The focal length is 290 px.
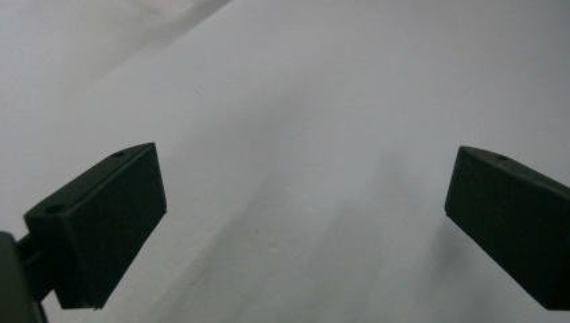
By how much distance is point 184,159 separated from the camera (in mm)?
141

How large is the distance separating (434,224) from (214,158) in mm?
100

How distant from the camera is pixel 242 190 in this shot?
5.12 inches

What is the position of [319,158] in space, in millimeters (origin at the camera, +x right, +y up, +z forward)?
(16, 1, 134)

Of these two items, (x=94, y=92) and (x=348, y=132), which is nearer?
(x=348, y=132)

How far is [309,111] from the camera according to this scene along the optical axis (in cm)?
14.7

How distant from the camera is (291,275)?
0.365 ft

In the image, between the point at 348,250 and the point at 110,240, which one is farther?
the point at 348,250

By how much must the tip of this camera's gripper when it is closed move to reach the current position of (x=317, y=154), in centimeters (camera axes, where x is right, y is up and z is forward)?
(0.5, 1.0, 2.3)

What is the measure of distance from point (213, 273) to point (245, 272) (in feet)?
0.042

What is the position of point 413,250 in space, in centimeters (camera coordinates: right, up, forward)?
(5.0, -3.4, 11.1)

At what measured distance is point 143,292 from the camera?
0.370ft

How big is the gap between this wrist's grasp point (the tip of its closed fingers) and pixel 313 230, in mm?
23

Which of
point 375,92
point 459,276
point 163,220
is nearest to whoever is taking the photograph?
point 459,276

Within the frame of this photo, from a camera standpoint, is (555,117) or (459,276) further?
(555,117)

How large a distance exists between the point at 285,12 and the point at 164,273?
165 mm

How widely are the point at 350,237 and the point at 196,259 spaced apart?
0.204 ft

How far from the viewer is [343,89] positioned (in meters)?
0.152

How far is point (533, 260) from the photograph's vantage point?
0.064 metres

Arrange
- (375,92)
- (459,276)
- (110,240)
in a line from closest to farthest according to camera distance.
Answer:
(110,240) → (459,276) → (375,92)

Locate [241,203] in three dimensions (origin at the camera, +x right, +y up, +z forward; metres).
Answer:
(-0.018, -0.019, 0.127)

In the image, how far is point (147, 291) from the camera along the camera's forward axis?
11.3 cm

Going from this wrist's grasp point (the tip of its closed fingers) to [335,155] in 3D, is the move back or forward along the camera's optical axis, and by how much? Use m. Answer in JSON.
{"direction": "forward", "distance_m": 0.022}

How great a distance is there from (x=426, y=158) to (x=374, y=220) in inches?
1.51

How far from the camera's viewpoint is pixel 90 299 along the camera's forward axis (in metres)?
0.061

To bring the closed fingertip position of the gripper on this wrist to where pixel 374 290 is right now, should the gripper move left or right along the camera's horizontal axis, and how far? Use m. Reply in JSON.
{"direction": "right", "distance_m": 0.022}

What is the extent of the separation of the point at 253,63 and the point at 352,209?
10.0 centimetres
